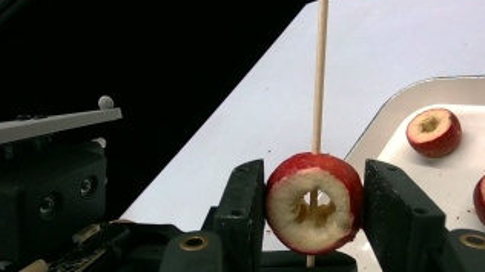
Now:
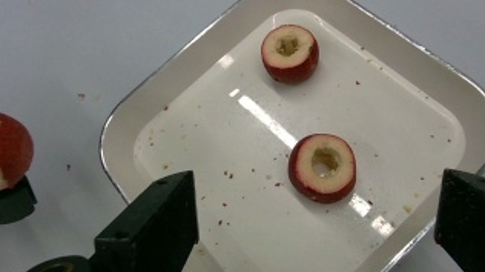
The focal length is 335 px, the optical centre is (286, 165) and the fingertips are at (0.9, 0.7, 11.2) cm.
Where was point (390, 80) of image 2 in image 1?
out of view
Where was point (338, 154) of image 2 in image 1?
out of view
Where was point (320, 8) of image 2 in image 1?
[442, 99]
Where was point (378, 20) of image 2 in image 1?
out of view
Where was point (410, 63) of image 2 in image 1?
out of view
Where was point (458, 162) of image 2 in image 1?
out of view
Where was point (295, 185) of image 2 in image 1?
out of view
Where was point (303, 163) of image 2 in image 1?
out of view
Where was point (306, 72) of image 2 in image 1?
[454, 138]
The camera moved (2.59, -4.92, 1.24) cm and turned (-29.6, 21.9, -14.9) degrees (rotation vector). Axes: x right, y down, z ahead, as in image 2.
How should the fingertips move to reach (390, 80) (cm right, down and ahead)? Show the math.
Same point in image 1: out of view, so can't triangulate
Estimated depth ≈ 17.0 cm
Right of the camera = (x − centre x) × depth / focal length = (390 − 286) × 17.0 / 335 = 5.3 cm
Down from the camera = (y − centre y) × depth / focal length = (80 − 165) × 17.0 / 335 = -4.3 cm
From the fingertips = (right, down, depth) − fingertips = (5.3, -4.3, 17.0) − (0.9, 0.7, 11.2) = (4.4, -5.0, 5.8) cm
Would the fingertips close on that exact spot? no
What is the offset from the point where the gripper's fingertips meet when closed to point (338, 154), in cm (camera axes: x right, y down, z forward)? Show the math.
Same point in image 1: out of view, so can't triangulate
Estimated depth ≈ 14.2 cm
Right of the camera = (x − centre x) × depth / focal length = (338 − 286) × 14.2 / 335 = 2.2 cm
Down from the camera = (y − centre y) × depth / focal length = (154 − 165) × 14.2 / 335 = -0.5 cm
From the fingertips = (right, down, depth) − fingertips = (2.2, -0.5, 14.2) − (0.9, 0.7, 11.2) = (1.3, -1.2, 3.0) cm
Would the fingertips close on that exact spot? no
